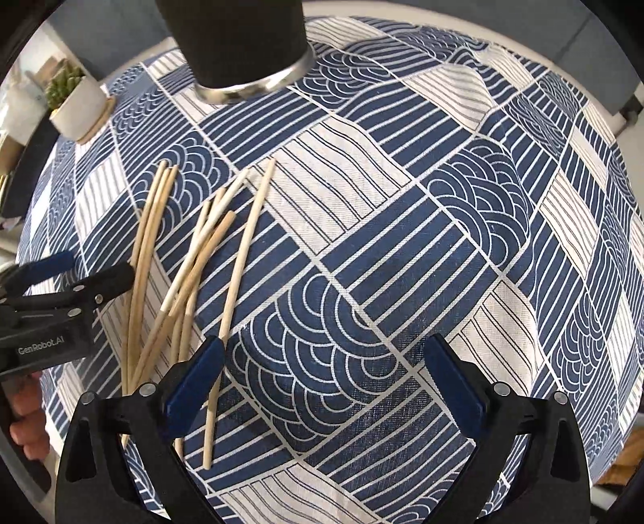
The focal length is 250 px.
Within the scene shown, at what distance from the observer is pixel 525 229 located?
122 mm

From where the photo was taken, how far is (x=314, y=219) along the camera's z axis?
0.435 feet

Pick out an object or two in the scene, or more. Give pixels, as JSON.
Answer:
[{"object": "shiny metal base ring", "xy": [255, 88]}]

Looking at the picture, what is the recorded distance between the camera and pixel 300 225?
0.435 ft

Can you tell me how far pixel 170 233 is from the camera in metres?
0.137

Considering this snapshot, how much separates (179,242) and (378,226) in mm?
118

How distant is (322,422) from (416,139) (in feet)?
0.582

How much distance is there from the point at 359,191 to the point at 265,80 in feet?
0.404

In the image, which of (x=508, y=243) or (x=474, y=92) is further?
(x=474, y=92)

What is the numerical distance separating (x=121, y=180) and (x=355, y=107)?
0.655 feet

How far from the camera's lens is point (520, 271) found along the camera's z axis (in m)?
0.119

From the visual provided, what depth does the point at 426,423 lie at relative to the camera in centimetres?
10.7

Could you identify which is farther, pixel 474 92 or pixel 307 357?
pixel 474 92

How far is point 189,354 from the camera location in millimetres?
121

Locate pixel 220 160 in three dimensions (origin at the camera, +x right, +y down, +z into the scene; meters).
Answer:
(-0.067, -0.073, 0.146)

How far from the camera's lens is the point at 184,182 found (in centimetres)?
14.4

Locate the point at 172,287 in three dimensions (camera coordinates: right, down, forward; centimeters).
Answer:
(-8.7, 1.0, 12.7)

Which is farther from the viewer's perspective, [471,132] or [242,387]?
[471,132]
